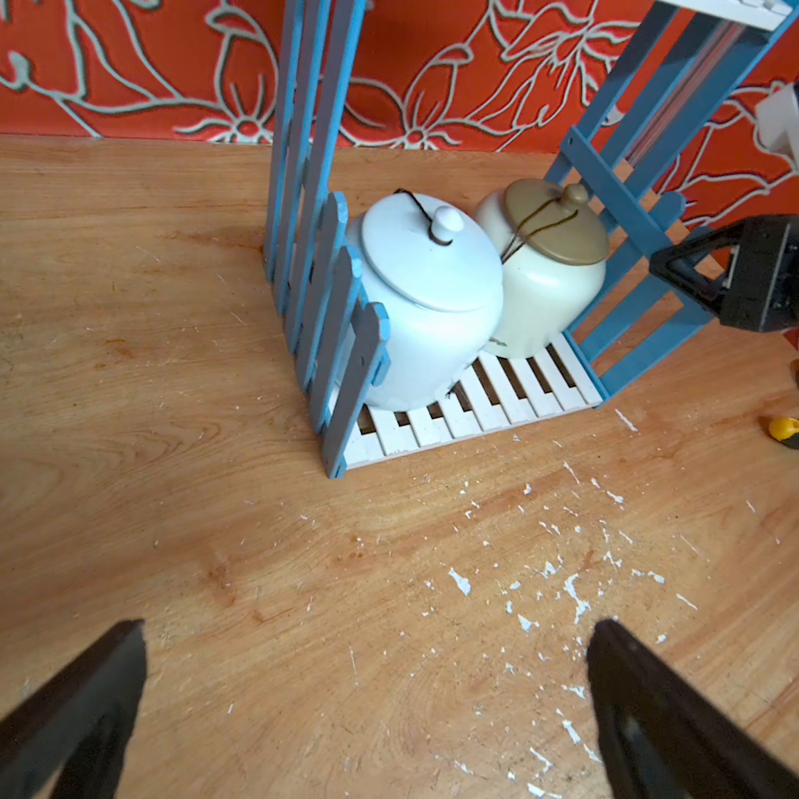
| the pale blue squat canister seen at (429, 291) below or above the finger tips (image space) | above |
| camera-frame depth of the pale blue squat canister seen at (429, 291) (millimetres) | 268 |
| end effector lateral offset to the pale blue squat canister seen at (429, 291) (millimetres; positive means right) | +40 |
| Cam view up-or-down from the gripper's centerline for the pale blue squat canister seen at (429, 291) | up |
